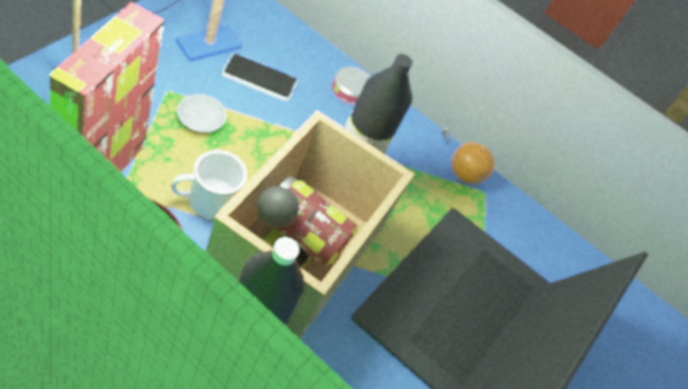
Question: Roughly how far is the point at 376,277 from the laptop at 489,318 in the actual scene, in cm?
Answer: 21 centimeters

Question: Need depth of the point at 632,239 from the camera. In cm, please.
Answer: 168 centimeters

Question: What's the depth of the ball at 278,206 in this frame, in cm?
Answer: 121 centimeters

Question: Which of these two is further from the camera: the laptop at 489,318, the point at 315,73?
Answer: the point at 315,73

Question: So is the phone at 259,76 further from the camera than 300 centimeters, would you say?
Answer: no

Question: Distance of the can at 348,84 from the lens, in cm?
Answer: 162 centimeters

